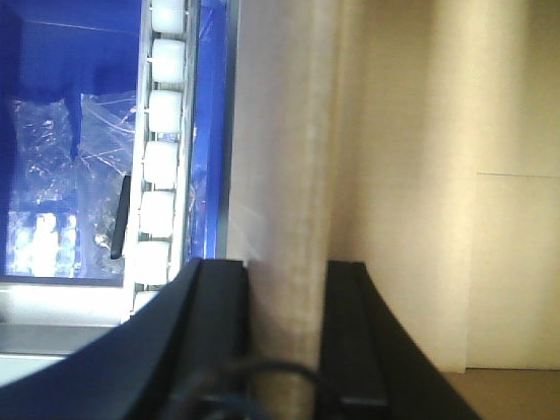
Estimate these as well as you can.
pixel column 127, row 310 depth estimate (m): 0.39
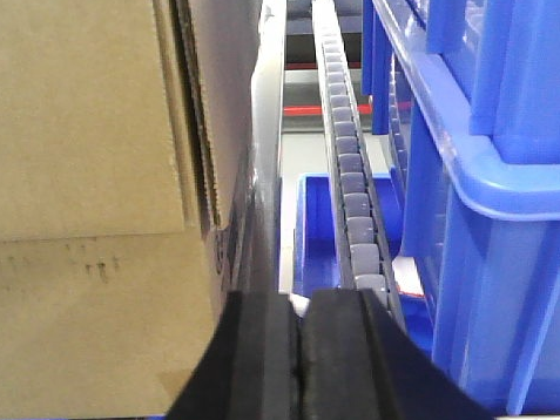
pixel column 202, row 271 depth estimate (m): 0.26
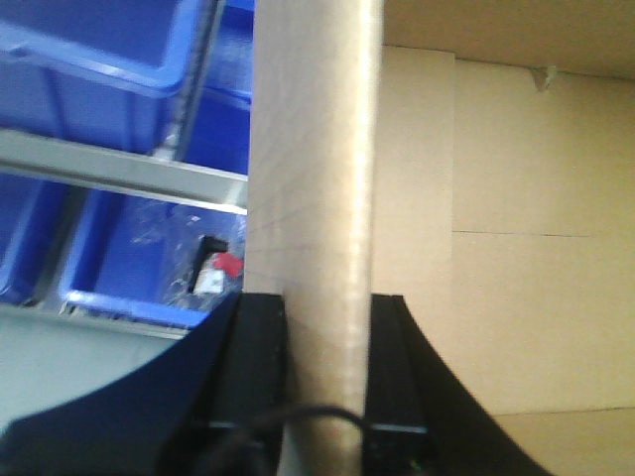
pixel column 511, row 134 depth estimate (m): 0.36
